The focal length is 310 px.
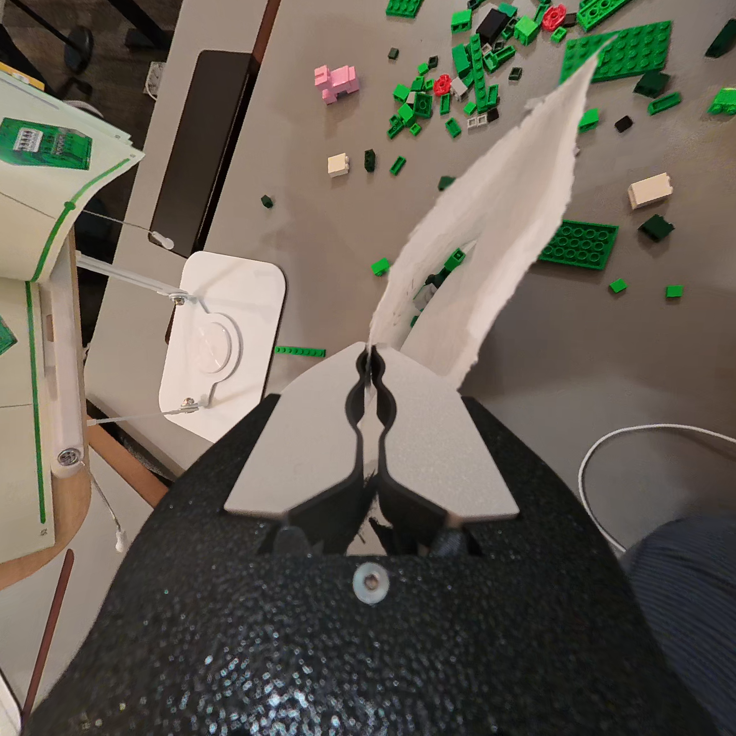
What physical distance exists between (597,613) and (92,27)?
3050 mm

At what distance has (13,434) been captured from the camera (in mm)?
205

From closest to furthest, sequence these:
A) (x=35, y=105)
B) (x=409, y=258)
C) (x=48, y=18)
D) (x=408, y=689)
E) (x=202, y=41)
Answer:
(x=408, y=689)
(x=409, y=258)
(x=35, y=105)
(x=202, y=41)
(x=48, y=18)

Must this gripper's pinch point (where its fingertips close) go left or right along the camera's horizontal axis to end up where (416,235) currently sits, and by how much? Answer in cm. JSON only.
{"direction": "right", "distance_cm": 2.1}

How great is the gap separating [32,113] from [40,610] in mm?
646

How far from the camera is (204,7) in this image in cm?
40.0

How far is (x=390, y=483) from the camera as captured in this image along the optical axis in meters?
0.070

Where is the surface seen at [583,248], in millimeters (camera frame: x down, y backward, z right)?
(-91, -234, 164)

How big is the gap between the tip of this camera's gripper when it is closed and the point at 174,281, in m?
0.397

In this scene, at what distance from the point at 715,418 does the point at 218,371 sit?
1.471 feet

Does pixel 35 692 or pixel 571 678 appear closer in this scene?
pixel 571 678

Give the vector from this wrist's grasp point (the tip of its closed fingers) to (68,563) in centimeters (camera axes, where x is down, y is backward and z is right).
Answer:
(28.1, -28.5, -41.7)

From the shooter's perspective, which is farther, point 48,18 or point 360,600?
point 48,18

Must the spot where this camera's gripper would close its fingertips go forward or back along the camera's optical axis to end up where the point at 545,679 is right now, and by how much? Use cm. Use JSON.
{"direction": "back", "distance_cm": 10.4}

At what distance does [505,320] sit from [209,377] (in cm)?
33.8

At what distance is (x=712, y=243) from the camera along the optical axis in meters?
0.210

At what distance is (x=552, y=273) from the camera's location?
9.74 inches

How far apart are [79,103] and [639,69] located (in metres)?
2.545

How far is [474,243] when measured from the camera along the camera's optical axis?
12.7 centimetres

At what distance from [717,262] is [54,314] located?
458 mm

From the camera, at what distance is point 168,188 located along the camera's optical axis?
1.392 feet

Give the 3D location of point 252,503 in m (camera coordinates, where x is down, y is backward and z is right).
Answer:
(0.029, -0.065, -0.024)

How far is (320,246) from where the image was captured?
0.332 m

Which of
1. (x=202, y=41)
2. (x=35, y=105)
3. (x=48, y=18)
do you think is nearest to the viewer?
(x=35, y=105)

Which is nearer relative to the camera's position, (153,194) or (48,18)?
(153,194)

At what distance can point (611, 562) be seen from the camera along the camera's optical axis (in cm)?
5.6

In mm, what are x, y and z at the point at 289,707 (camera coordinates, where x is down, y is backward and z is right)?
(42, -38, -10)
